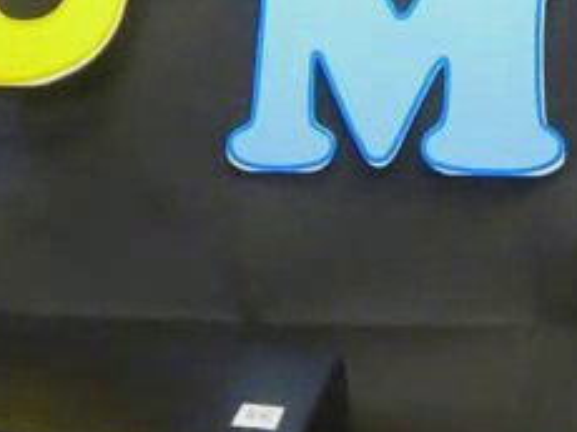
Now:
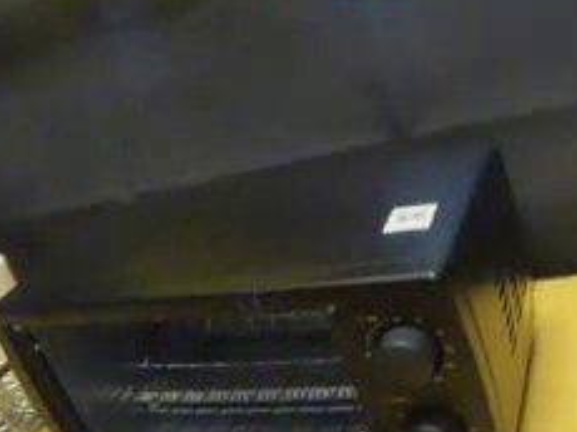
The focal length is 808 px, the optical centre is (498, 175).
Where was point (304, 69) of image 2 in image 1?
[172, 233]
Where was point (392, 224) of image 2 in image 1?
[240, 419]
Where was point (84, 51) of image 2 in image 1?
out of view
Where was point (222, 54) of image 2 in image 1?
[95, 197]
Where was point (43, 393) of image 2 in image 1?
out of view
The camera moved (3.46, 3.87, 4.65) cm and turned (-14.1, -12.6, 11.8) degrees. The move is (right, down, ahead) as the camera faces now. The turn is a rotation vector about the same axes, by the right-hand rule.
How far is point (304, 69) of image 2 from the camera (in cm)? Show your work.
Match in image 1: (172, 233)
Lens distortion: too large to triangulate
Depth: about 79.1 cm
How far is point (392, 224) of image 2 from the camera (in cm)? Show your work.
Match in image 1: (240, 419)
Lens distortion: too large to triangulate
Depth: about 50.7 cm
